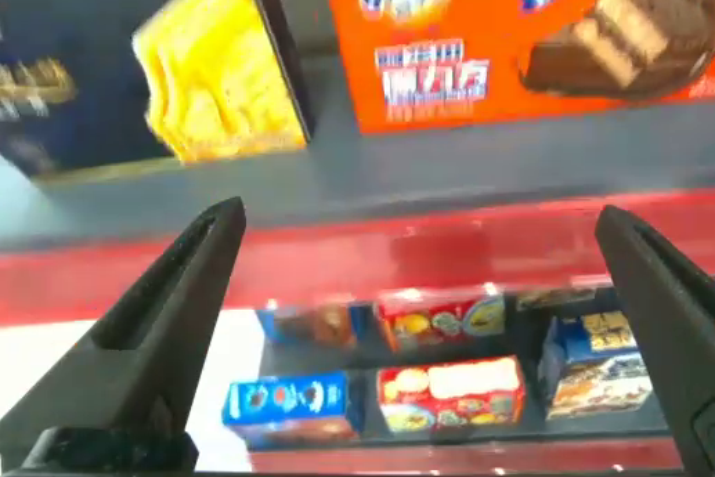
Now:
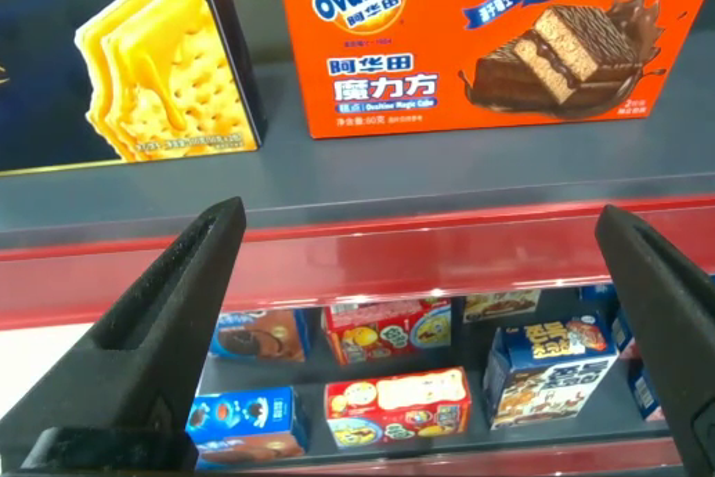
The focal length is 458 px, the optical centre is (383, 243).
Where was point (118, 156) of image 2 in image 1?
[175, 154]
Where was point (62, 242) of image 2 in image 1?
[128, 240]
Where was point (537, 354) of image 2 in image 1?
[596, 345]
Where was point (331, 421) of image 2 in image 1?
[384, 406]
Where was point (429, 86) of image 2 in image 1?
[480, 74]
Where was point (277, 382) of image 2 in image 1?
[332, 366]
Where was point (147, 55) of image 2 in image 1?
[199, 58]
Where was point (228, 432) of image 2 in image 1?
[286, 415]
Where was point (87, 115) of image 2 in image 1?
[147, 118]
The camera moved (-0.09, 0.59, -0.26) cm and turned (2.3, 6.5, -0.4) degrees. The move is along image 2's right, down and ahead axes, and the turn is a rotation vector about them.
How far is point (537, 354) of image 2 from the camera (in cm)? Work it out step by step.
Match in image 1: (596, 345)
Lens distortion: small
Corrected for the turn = (596, 345) rotated by (-2.3, -6.5, 0.4) degrees = (537, 361)
Shift in y = 361 - 354 = 7 px, too small to triangulate
Depth by eye ≈ 40.1 cm
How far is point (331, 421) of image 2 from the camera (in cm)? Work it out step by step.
Match in image 1: (384, 406)
Lens distortion: small
Corrected for the turn = (384, 406) rotated by (-2.3, -6.5, 0.4) degrees = (330, 428)
Shift in y = 428 - 421 = 7 px, too small to triangulate
Depth by eye ≈ 43.9 cm
